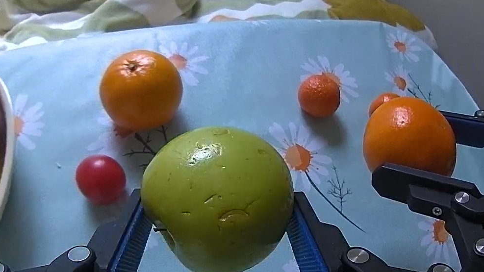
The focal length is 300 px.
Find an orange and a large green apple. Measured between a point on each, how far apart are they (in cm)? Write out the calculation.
Orange: pixel (409, 136), depth ≈ 12.7 cm
Large green apple: pixel (217, 200), depth ≈ 8.5 cm
Offset across the image ≈ 9.5 cm
Depth offset = 12.7 - 8.5 = 4.2 cm
Total distance = sqrt(offset across the image^2 + depth offset^2) = sqrt(9.5^2 + 4.2^2) = 10.4 cm
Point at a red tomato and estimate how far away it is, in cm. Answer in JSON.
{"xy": [100, 179], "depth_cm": 17.2}
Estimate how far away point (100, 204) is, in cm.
17.6
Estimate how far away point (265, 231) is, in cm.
9.0
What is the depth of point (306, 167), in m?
0.223
